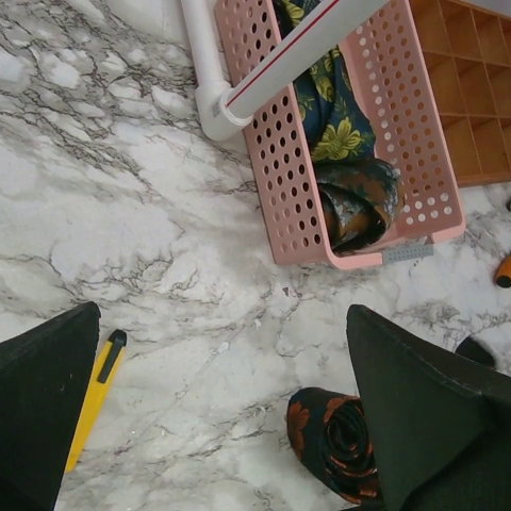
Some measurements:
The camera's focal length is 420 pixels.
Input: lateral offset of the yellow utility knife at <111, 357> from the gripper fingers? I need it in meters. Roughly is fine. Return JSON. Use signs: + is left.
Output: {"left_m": 0.09}
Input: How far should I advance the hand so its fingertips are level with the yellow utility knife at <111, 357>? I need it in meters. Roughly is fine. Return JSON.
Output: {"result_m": 0.06}
